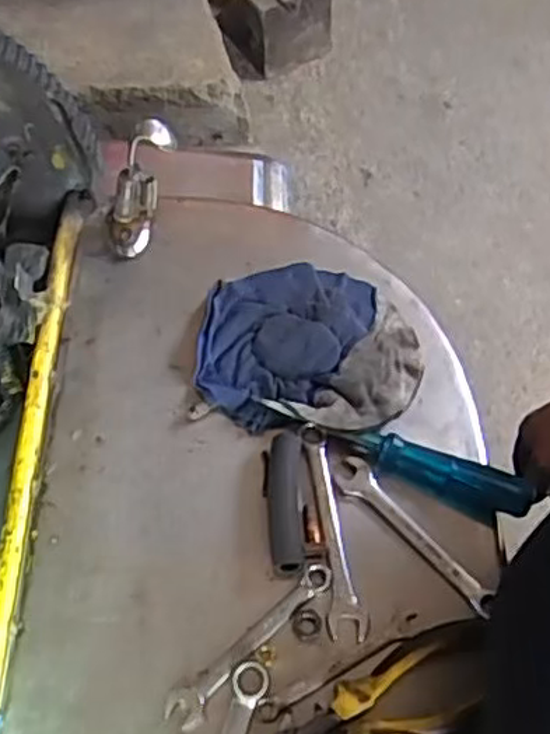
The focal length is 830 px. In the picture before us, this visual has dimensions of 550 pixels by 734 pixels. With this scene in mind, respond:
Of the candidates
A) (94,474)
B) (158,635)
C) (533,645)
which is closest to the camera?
(533,645)

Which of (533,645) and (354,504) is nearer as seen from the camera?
(533,645)

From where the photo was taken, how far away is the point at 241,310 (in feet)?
2.079

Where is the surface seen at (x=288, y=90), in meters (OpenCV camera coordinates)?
(0.036, -0.673, 1.993)

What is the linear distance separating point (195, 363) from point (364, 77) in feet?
5.097

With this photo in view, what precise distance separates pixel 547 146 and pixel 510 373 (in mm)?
632

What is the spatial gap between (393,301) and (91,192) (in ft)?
0.877

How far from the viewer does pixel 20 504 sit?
1.862 feet

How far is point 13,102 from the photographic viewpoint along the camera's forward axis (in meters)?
0.633

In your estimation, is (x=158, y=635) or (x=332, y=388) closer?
(x=158, y=635)

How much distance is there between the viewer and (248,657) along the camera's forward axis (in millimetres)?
507

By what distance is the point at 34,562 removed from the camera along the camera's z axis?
0.551 metres

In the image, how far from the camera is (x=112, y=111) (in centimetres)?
180.9

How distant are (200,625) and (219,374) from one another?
6.91 inches

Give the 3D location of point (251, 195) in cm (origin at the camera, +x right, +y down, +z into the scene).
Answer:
(-3.2, -24.2, 115.7)

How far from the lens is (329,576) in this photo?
0.529m

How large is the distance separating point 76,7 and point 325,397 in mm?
1714

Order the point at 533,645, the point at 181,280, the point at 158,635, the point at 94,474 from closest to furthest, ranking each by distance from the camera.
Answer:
the point at 533,645 < the point at 158,635 < the point at 94,474 < the point at 181,280

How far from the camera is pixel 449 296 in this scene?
1.662m

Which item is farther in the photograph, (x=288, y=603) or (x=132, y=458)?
(x=132, y=458)

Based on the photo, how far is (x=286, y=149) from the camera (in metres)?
1.913

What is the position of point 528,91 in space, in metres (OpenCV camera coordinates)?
(0.610, -0.662, 1.958)

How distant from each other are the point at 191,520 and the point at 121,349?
0.484ft
